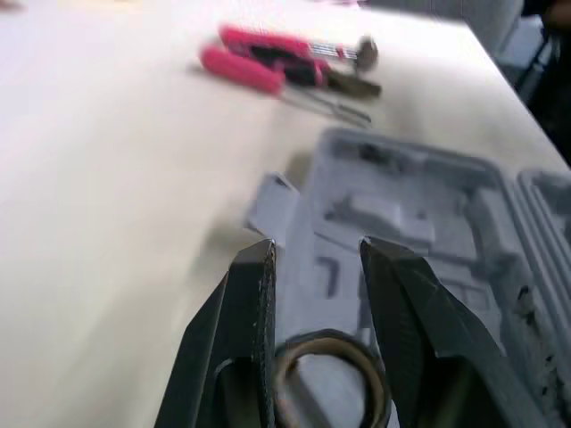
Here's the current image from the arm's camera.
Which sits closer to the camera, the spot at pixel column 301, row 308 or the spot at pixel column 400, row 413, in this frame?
the spot at pixel column 400, row 413
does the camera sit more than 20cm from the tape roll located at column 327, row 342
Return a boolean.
false
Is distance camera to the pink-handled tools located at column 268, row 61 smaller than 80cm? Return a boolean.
true
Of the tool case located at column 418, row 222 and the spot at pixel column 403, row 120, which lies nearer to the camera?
the tool case located at column 418, row 222
